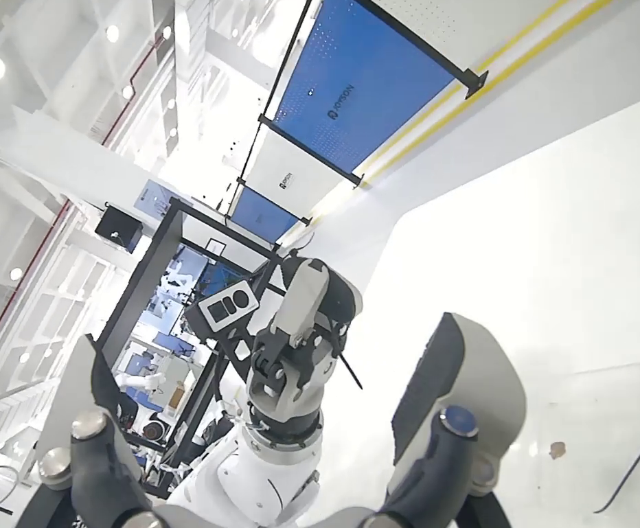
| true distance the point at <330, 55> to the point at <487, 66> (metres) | 0.96 |
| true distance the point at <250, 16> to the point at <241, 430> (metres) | 5.53 |
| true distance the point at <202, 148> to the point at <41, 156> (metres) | 2.49 |
